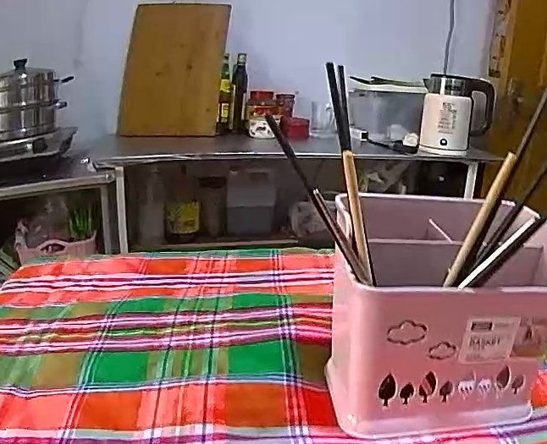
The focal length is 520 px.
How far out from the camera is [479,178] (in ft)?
5.194

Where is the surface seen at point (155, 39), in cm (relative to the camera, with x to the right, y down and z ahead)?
(-41.3, -60.2, 161.7)

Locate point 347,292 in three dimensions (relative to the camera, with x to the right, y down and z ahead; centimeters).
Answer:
(4.6, 4.4, 31.9)

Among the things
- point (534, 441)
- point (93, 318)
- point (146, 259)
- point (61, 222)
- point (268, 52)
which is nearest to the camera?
point (534, 441)

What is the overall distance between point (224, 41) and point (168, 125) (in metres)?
0.319

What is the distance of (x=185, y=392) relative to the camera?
363mm

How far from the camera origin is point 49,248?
129.1 cm

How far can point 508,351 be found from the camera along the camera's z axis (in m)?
0.312

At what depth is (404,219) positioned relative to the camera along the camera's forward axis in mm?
375

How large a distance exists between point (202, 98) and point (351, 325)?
145.3 centimetres

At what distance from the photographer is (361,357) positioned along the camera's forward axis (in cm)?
31.1

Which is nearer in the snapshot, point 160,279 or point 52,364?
point 52,364

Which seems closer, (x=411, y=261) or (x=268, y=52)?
(x=411, y=261)

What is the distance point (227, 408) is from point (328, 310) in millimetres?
162

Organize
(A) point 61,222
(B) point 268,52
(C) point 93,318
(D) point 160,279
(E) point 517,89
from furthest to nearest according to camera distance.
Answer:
1. (B) point 268,52
2. (E) point 517,89
3. (A) point 61,222
4. (D) point 160,279
5. (C) point 93,318

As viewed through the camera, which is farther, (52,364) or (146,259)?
(146,259)

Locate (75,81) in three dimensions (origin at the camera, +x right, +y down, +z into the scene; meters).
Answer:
(-0.686, -0.489, 1.637)

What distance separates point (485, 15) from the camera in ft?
5.954

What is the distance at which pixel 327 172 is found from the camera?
1832 millimetres

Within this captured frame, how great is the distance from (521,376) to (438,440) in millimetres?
77

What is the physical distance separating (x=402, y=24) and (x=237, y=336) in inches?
64.85

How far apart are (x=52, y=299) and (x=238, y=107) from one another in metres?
1.262

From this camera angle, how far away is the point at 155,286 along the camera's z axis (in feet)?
1.877
